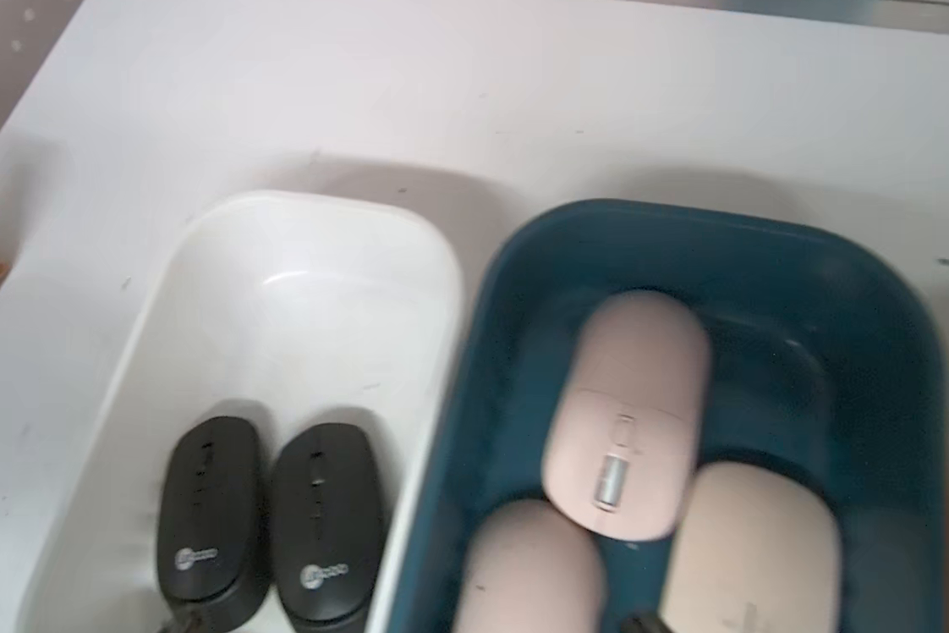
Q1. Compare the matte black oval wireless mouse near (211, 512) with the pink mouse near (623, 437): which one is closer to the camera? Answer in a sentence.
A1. Comparing the matte black oval wireless mouse near (211, 512) and the pink mouse near (623, 437), the smaller distance from the camera belongs to the pink mouse.

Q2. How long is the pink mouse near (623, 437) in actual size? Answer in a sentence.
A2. Tip to tip, the pink mouse near (623, 437) measures about 0.104 meters.

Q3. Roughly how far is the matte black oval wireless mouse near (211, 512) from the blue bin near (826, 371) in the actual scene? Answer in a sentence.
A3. The real-world distance between the matte black oval wireless mouse near (211, 512) and the blue bin near (826, 371) is approximately 0.290 meters.

